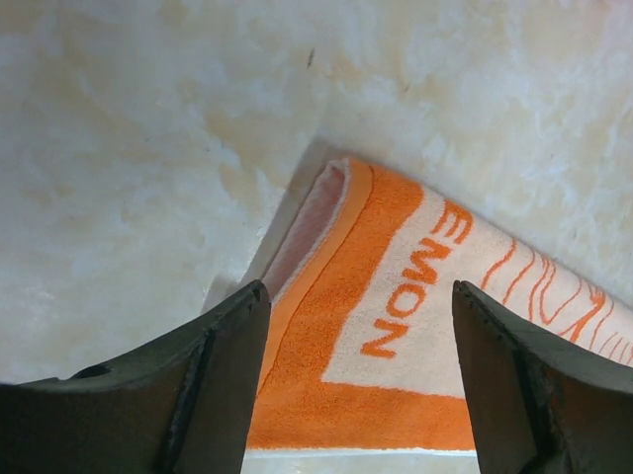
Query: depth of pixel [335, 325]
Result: 23.7 cm
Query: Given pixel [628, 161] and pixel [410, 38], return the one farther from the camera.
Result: Pixel [628, 161]
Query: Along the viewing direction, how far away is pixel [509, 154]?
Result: 26.8 cm
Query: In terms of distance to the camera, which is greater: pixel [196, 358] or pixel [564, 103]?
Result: Pixel [564, 103]
